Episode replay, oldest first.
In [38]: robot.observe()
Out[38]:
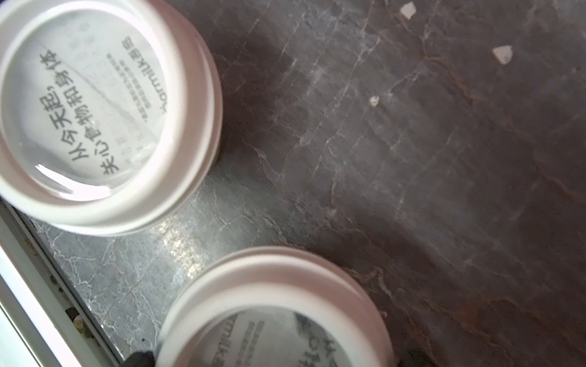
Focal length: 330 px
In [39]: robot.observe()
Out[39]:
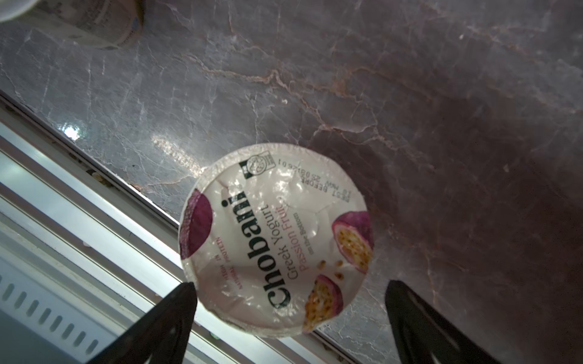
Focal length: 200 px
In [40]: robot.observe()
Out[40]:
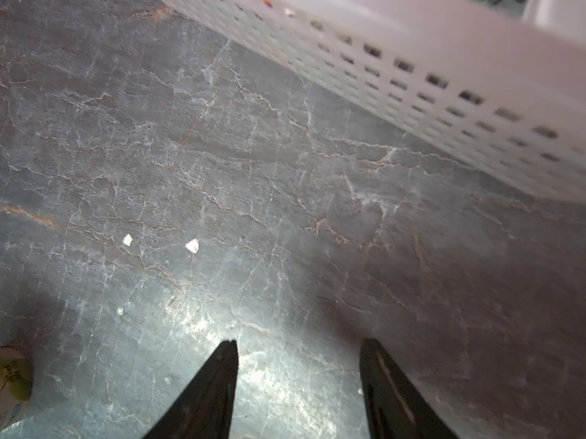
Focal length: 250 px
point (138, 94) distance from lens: 0.18m
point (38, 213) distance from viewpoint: 0.18m
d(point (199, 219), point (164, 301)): 0.05m
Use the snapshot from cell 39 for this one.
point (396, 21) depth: 0.14m
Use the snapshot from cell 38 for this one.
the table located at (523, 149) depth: 0.16m
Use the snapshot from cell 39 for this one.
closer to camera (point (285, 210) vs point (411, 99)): point (285, 210)
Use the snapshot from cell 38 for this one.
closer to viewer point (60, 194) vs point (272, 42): point (60, 194)
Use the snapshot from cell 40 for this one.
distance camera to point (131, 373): 0.16m
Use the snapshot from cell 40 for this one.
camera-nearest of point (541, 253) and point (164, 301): point (541, 253)
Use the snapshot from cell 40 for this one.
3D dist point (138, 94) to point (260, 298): 0.16m
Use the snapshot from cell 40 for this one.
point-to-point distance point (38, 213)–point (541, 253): 0.33m
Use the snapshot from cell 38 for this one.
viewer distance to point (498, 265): 0.16m
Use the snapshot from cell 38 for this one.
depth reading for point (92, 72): 0.10m
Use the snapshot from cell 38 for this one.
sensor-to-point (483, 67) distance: 0.16m
